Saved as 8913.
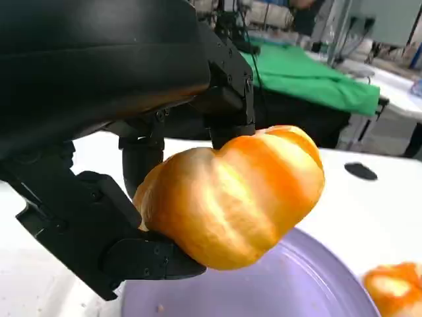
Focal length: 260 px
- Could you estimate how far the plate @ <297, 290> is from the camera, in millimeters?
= 233
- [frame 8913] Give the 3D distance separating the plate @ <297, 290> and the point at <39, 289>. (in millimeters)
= 217
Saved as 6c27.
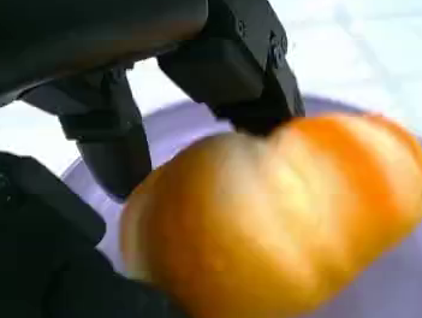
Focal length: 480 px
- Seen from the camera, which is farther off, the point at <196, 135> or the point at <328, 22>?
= point at <328, 22>
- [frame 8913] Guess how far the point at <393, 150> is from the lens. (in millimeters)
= 2126
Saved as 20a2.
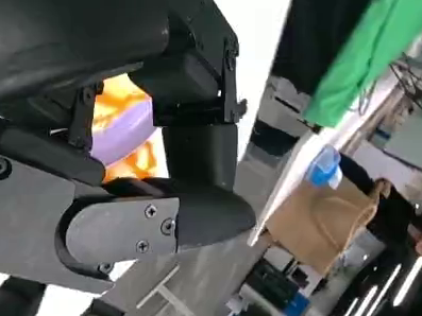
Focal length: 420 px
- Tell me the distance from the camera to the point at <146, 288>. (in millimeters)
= 3259
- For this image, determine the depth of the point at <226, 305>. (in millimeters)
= 5888
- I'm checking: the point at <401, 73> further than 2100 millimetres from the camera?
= No
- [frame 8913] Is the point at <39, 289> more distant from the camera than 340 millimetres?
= No
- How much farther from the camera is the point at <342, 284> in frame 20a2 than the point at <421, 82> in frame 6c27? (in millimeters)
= 5454
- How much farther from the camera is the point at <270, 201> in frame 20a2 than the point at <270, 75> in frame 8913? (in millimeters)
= 595
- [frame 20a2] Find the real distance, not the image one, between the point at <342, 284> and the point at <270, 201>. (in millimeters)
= 5069
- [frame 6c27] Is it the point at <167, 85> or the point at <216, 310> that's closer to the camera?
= point at <216, 310>
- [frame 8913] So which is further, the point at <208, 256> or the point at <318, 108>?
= point at <318, 108>
